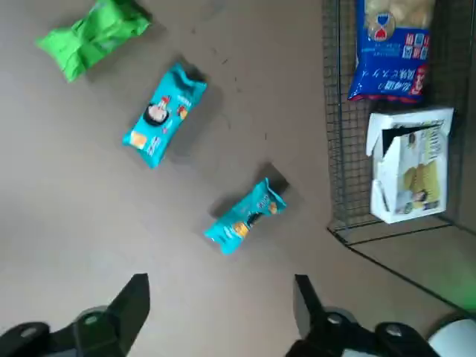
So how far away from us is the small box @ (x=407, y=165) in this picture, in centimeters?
39.1
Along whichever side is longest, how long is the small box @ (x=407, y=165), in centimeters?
15.6
